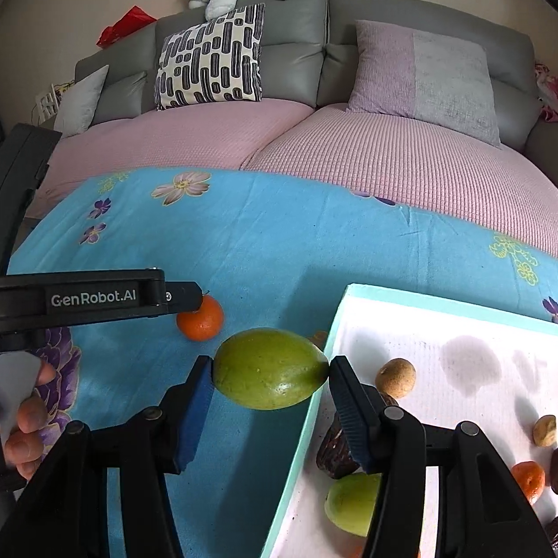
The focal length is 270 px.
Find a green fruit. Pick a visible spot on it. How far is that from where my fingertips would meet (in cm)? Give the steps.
Where the fingertips would meet: pixel (271, 366), depth ≈ 12.9 cm
Green fruit: pixel (264, 368), depth ≈ 10.6 cm
Ahead = object depth - fingertip depth = 10.6 - 12.9 = -2.3 cm
Right of the fingertips ≈ -0.3 cm
Down from the fingertips ≈ -0.6 cm
Total distance = sqrt(ahead^2 + right^2 + down^2) = sqrt((-2.3)^2 + (-0.3)^2 + (-0.6)^2) = 2.4 cm
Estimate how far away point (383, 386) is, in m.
0.147
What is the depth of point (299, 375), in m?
0.108
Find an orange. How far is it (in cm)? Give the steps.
Location: (201, 324)
Opposite edges: (183, 334), (221, 307)
Size in the image = sqrt((221 - 183)^2 + (334 - 307)^2) = 47 px
Physical size ≈ 3.5 cm
Depth = focal length * physical size / size in the image = 270 * 3.5 / 47 = 20.1 cm
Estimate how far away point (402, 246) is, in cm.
23.9
